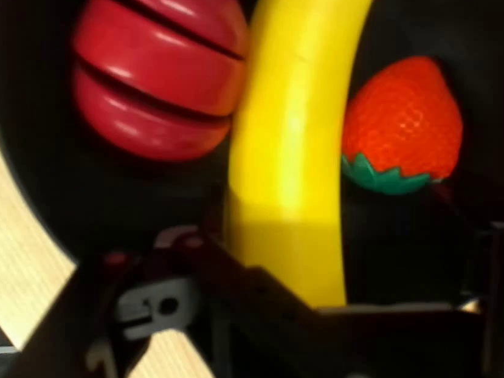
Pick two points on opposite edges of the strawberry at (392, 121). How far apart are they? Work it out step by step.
True span ≈ 4.5 cm
Opposite edges: (374, 76), (420, 188)
Span in pixels = √((420 - 374)² + (188 - 76)²) = 121 px
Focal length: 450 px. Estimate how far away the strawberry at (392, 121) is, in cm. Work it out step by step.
Depth = focal length · true span / span in pixels = 450 · 4.5 / 121 = 16.7 cm
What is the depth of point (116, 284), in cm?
10.0
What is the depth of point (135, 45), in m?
0.111
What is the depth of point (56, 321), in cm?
8.8
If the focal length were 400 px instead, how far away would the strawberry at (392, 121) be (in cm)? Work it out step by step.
Depth = focal length · true span / span in pixels = 400 · 4.5 / 121 = 14.9 cm
